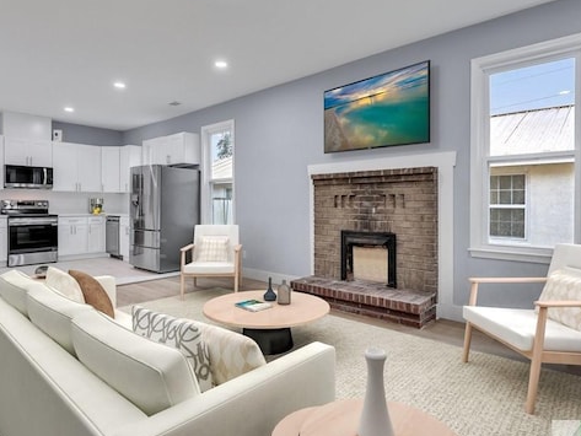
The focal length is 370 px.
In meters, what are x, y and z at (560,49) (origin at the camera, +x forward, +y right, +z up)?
(3.05, 2.20, 1.37)

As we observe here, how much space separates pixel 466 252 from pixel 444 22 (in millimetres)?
2139

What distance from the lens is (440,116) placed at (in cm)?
370

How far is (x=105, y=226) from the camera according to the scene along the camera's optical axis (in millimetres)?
7522

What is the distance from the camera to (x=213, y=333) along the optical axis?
1332 millimetres

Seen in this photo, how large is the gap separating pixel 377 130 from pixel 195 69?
231 centimetres

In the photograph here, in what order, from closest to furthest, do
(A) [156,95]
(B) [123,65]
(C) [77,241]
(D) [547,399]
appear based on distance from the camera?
(D) [547,399] < (B) [123,65] < (A) [156,95] < (C) [77,241]

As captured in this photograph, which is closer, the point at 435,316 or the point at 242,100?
the point at 435,316

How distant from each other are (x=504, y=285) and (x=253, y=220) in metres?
3.33

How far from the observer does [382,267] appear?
13.6 ft

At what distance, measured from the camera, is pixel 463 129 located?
355cm

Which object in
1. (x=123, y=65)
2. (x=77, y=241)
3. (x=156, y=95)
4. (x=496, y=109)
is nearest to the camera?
(x=496, y=109)

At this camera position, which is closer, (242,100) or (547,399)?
(547,399)

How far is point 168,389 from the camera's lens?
101 cm

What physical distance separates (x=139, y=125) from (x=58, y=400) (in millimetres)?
7468

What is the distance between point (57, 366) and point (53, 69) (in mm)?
4454

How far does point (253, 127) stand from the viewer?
5.46 metres

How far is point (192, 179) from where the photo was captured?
6.30 m

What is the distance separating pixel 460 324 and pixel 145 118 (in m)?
6.27

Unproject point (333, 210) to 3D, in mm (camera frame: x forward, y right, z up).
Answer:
(4519, 517, 91)

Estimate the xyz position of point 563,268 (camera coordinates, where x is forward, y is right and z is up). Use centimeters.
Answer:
(263, 189, -35)

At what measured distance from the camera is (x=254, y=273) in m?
5.49

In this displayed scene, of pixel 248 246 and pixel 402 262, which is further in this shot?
pixel 248 246
